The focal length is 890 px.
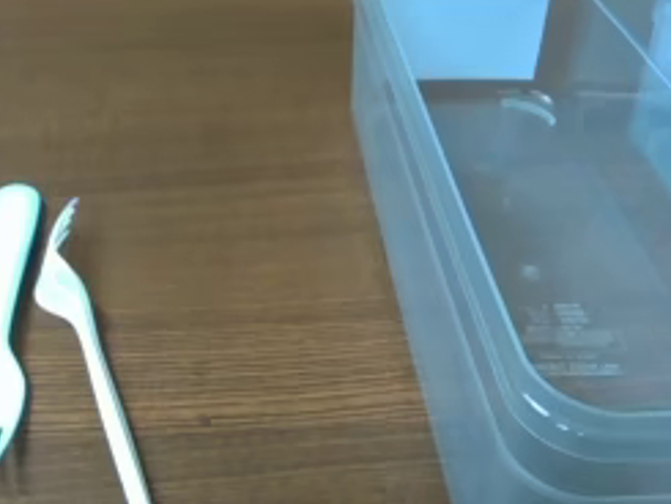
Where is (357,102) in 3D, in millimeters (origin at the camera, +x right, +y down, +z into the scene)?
(11, -76, 451)

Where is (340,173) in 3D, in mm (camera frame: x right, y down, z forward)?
(2, -37, 424)

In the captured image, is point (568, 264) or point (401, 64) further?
point (568, 264)

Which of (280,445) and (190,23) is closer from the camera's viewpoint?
(280,445)

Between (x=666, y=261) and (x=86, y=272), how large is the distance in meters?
0.244

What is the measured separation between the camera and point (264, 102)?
470 millimetres

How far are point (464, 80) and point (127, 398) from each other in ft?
0.861

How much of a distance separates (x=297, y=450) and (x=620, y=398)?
0.388 ft

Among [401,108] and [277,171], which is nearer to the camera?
[401,108]

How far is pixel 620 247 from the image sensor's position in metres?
0.392

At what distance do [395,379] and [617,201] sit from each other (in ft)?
0.518

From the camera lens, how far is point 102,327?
33.8 cm

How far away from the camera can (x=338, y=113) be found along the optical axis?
0.466 meters

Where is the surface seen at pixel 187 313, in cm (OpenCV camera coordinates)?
(-5.8, 2.4, 34.6)

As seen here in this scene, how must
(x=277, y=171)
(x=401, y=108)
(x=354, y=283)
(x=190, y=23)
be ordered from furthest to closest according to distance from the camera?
(x=190, y=23) → (x=277, y=171) → (x=354, y=283) → (x=401, y=108)

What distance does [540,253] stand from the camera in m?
0.385

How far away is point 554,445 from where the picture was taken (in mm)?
192

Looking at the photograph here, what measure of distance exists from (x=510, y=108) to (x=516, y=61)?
0.082 feet

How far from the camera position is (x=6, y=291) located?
339mm

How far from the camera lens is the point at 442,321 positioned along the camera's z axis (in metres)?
0.263

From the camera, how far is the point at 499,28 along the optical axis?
1.512 ft

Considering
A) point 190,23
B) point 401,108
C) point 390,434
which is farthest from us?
point 190,23
